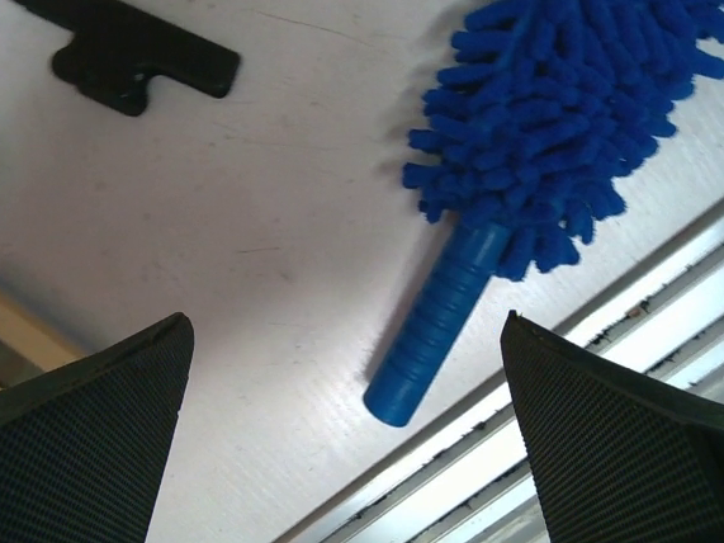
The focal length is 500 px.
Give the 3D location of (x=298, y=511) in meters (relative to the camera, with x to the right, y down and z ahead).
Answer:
(-0.034, 0.127, 0.262)

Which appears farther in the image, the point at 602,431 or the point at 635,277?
the point at 635,277

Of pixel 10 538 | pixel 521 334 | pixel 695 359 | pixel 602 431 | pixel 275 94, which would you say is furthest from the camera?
pixel 695 359

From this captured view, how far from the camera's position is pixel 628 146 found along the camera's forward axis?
19.1 centimetres

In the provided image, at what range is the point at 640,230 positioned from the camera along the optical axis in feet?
0.742

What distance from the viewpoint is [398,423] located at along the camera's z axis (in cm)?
22.9

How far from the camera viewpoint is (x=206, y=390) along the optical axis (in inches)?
9.80

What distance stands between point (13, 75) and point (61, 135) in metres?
0.033

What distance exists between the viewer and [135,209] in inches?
9.09

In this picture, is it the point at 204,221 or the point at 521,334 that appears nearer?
the point at 521,334

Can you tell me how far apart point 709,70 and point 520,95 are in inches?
3.06

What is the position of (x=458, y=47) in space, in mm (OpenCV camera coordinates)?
(39, -90, 199)

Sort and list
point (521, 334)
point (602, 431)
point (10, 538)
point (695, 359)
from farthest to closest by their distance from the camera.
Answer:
1. point (695, 359)
2. point (521, 334)
3. point (602, 431)
4. point (10, 538)

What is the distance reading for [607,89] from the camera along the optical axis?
185 mm

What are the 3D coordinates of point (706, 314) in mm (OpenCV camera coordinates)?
(161, 20, 233)

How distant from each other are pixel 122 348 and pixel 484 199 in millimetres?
138

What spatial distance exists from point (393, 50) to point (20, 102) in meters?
0.171

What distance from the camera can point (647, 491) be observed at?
0.080m

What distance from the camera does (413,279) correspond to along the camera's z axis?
0.767ft

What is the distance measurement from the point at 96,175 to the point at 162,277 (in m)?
0.056

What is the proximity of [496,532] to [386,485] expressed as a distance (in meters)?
0.063

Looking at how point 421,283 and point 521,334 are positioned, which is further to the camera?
point 421,283

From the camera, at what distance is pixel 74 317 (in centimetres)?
24.3
